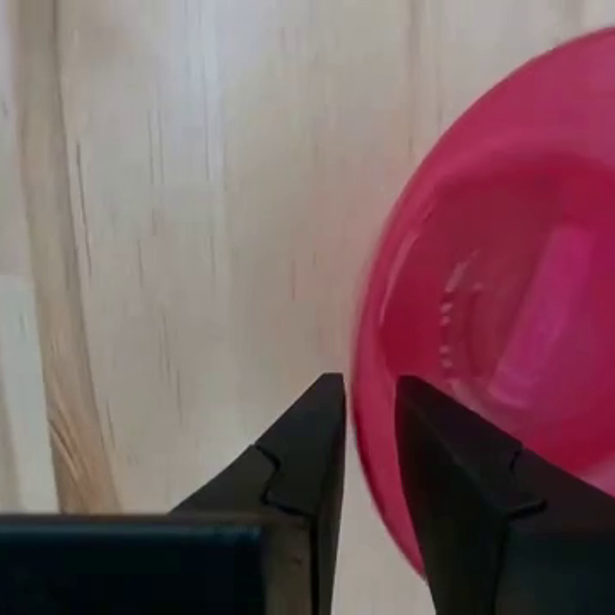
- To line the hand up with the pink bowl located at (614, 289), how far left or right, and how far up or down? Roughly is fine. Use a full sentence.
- For a straight-on approach to the pink bowl, shift the end effector 7 centimetres right and 1 centimetre up.
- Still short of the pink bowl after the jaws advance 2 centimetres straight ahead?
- yes
